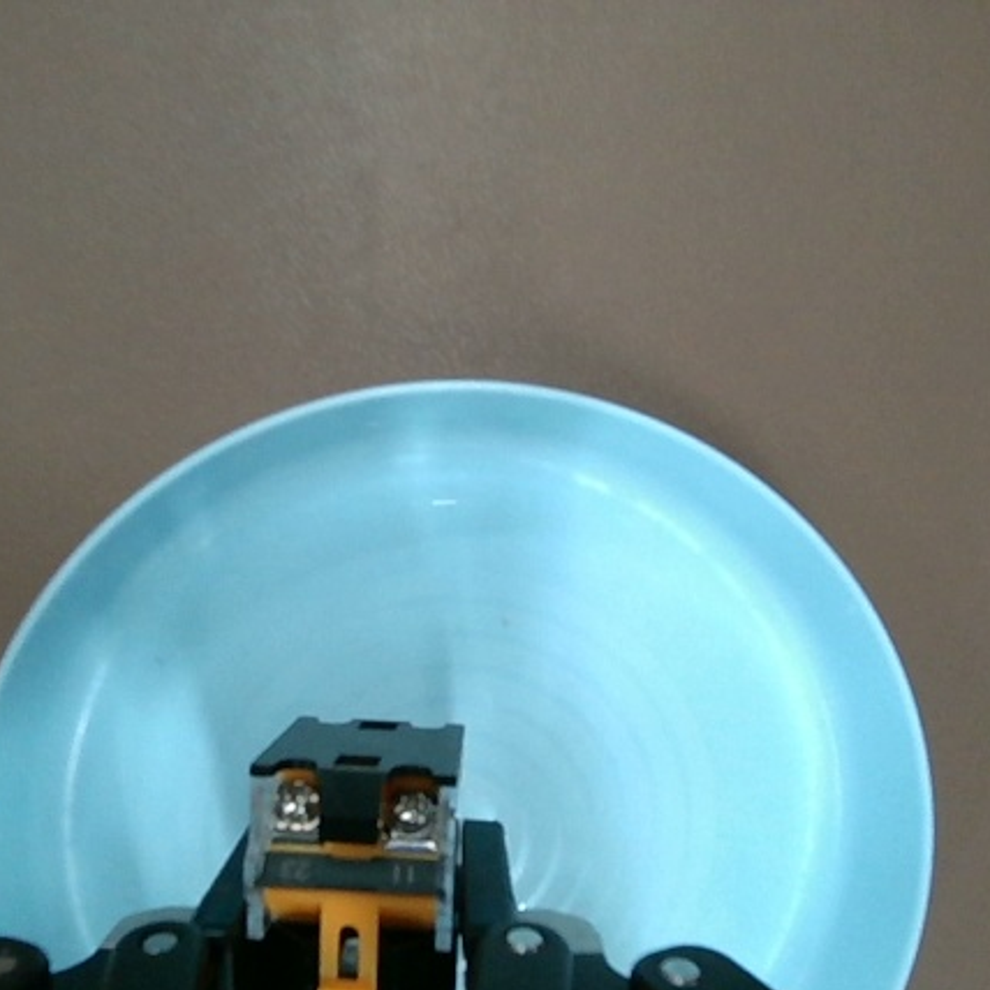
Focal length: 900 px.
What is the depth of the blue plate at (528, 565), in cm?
17.0
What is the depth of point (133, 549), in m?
0.167
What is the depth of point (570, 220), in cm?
17.7
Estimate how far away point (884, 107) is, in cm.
17.9
